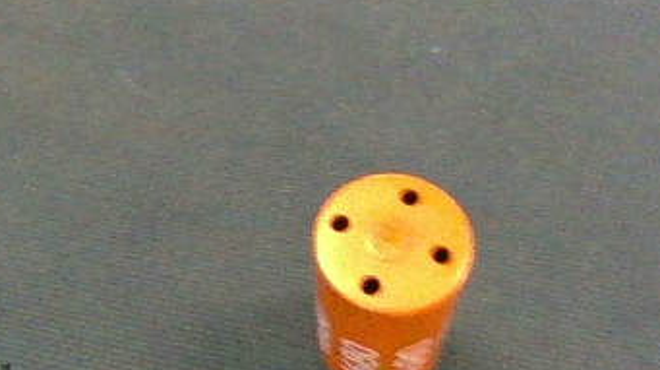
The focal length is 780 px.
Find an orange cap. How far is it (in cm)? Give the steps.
Location: (391, 279)
Endpoints: (316, 284), (465, 284)
Apparent size = 465 - 316 = 149 px
Real size ≈ 4.1 cm
Depth = focal length * real size / apparent size = 780 * 4.1 / 149 = 21.5 cm
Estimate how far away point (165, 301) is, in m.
0.296
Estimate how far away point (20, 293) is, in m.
0.303
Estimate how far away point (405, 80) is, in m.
0.347
